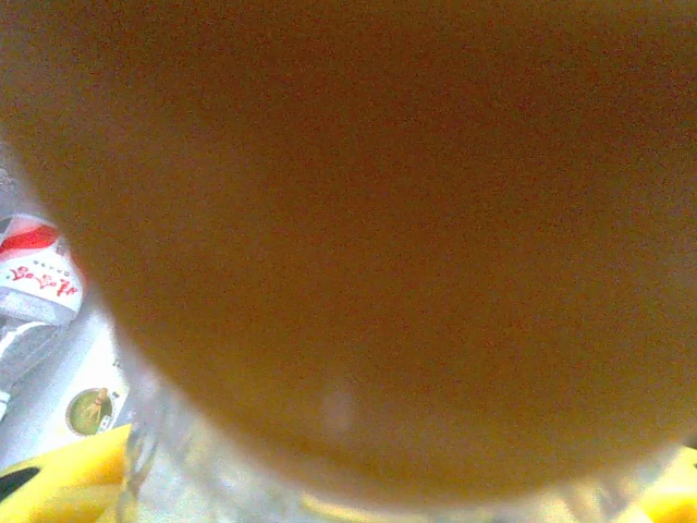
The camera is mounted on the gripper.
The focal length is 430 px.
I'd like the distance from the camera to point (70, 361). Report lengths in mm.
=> roughly 268mm
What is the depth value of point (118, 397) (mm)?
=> roughly 281mm
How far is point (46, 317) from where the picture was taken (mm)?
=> roughly 260mm
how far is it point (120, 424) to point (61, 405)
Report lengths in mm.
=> roughly 39mm
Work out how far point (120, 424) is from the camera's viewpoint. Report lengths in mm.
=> roughly 280mm
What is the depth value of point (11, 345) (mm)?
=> roughly 251mm
